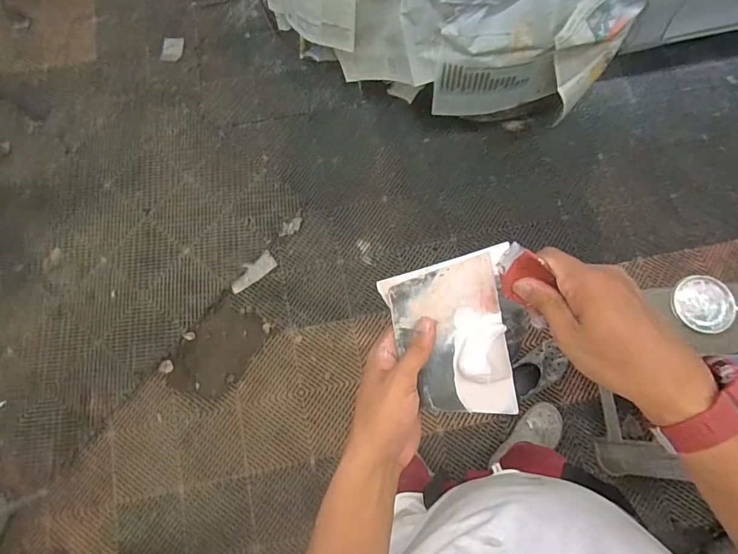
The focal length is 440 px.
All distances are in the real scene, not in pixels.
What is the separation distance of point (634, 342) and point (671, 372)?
1.18 inches

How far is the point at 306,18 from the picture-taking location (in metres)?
1.341

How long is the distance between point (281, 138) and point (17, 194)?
3.215ft

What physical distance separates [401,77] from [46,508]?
170.5 centimetres

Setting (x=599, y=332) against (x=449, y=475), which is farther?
(x=449, y=475)

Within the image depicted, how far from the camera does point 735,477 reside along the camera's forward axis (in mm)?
298

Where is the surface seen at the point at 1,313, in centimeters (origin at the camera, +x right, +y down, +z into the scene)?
(-123.9, 12.3, 148.7)

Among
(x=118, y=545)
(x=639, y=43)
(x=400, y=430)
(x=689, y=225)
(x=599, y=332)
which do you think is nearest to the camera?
(x=599, y=332)

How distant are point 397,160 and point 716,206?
3.765 feet

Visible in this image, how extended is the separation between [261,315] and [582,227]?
1.143 m

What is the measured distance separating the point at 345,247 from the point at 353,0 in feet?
2.437

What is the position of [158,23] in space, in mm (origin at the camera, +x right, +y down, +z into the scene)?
(-868, -1041, 1813)

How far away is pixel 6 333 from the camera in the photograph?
1.466m

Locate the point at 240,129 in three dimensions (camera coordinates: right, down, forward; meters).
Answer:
(-0.486, -0.559, 1.671)

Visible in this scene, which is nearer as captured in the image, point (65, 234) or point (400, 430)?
point (400, 430)

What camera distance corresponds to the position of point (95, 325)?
1459mm

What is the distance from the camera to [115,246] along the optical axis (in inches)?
60.25

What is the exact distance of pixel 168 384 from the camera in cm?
141.1

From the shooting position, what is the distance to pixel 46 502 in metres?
1.324

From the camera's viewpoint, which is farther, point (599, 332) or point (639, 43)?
point (639, 43)

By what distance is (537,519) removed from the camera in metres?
0.365

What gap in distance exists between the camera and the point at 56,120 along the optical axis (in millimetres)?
1673

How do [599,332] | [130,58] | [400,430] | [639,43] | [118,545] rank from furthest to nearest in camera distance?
[130,58]
[639,43]
[118,545]
[400,430]
[599,332]
